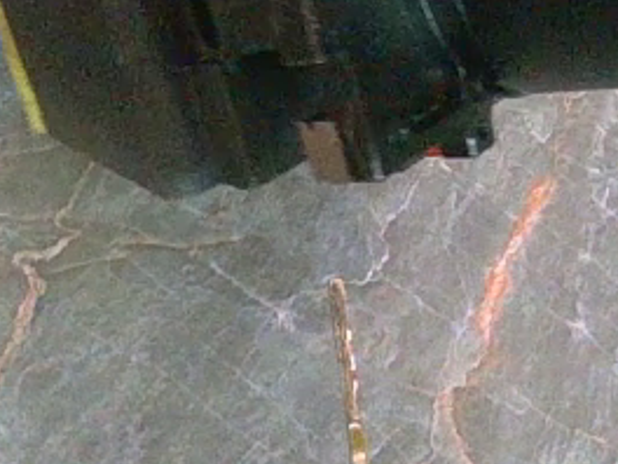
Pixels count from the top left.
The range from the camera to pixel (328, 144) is 12.2 cm.
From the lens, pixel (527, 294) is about 22.7 cm away.
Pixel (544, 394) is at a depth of 21.5 cm.
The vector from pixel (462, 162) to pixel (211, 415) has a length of 9.6 cm.
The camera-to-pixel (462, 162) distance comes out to 23.7 cm.
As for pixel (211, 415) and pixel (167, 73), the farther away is pixel (211, 415).
